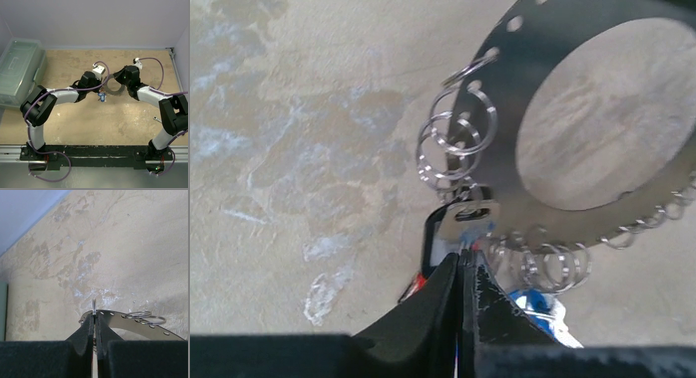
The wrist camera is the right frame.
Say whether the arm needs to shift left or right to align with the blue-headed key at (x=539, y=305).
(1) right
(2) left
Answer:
(1)
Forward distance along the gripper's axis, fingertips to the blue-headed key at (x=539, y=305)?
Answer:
1.3 centimeters
